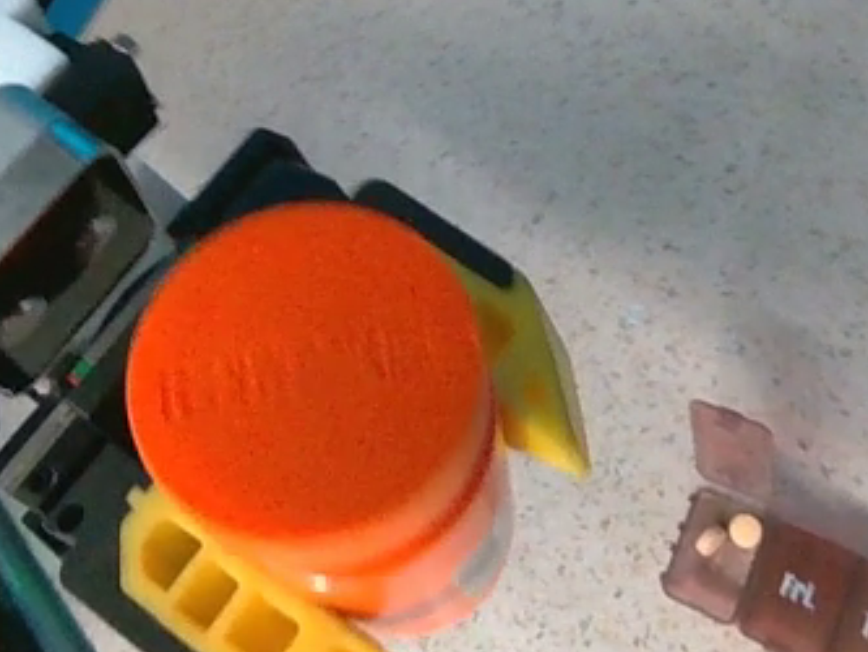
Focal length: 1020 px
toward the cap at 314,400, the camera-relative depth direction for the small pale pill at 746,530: closer
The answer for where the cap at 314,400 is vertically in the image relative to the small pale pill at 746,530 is up.
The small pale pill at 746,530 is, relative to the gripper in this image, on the right.
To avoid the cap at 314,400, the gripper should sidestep right.
